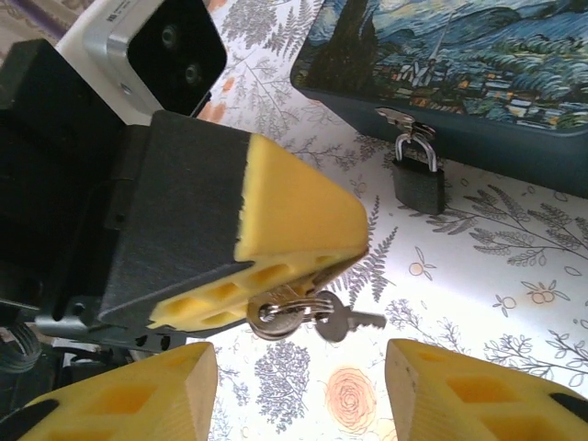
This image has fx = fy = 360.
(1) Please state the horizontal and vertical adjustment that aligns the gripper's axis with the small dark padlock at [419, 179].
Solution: 68 mm right, then 8 mm up.
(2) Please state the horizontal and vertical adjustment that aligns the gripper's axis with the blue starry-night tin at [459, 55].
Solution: 68 mm right, then 71 mm up.
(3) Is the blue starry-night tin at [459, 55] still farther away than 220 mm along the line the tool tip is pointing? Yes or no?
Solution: No.
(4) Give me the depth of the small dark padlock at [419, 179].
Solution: 199 mm.
